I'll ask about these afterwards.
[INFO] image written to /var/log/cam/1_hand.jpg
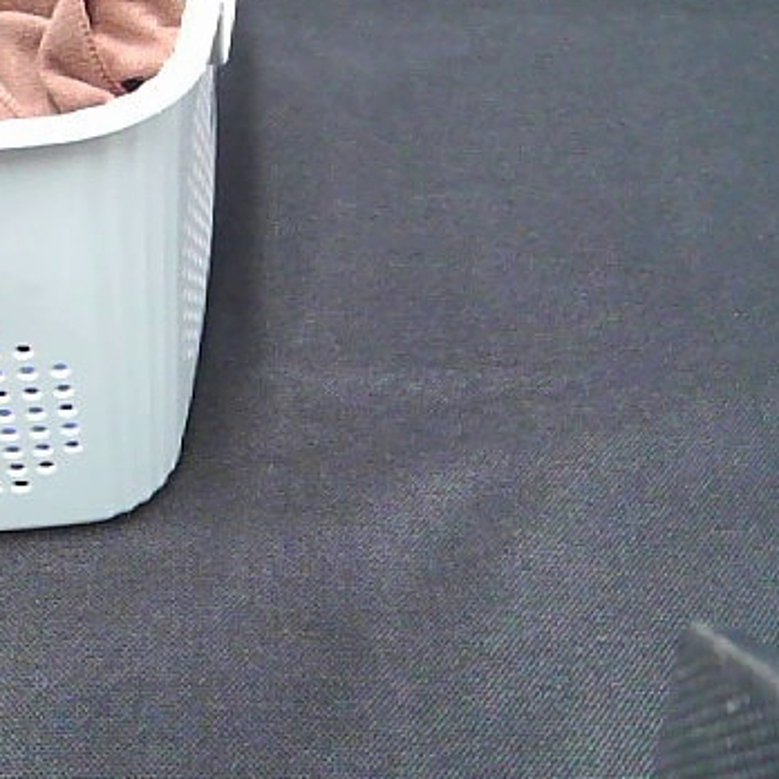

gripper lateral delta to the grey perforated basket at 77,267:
left 4 centimetres
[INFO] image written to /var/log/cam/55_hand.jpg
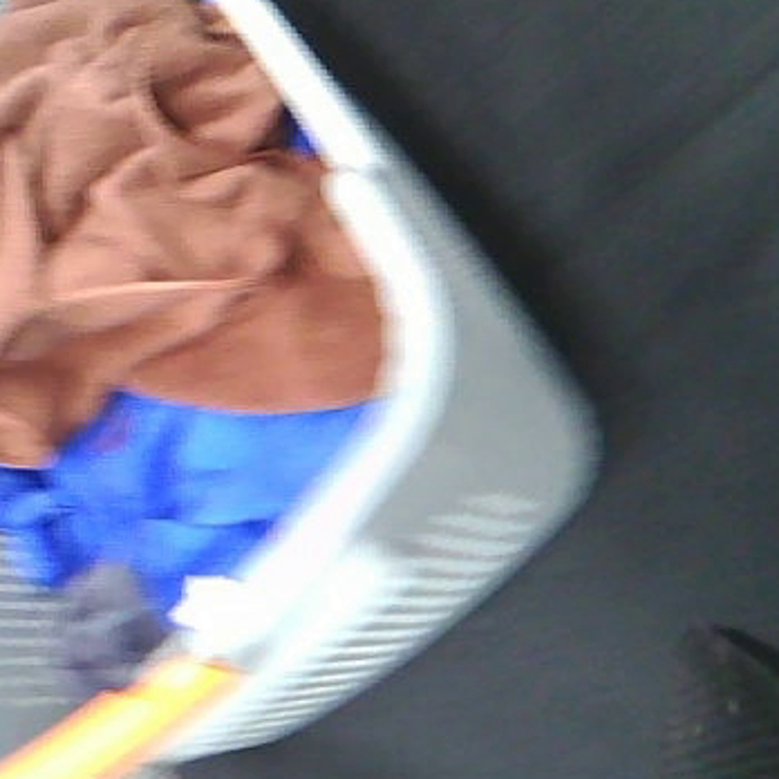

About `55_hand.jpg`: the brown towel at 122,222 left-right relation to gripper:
left
